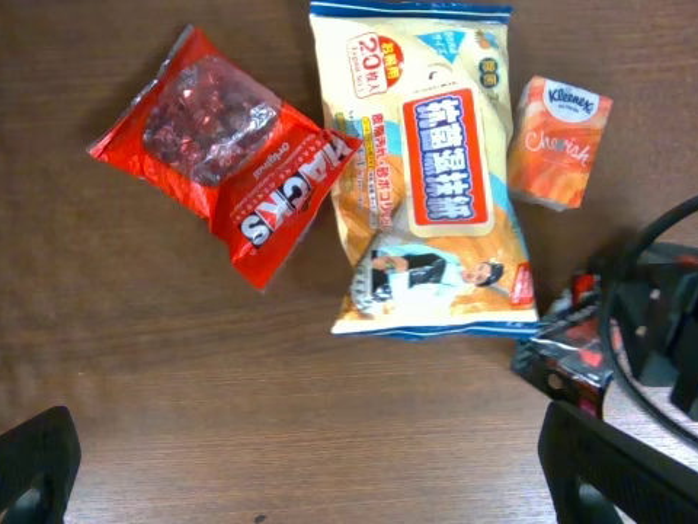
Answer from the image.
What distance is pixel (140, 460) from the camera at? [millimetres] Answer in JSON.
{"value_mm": 327}
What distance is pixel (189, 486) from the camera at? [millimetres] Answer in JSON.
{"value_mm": 329}
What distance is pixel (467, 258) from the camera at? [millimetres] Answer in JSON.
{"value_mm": 291}
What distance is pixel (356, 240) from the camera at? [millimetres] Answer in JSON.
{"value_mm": 301}
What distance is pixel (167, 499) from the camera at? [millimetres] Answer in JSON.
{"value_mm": 328}
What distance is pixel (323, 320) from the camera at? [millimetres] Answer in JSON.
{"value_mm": 333}
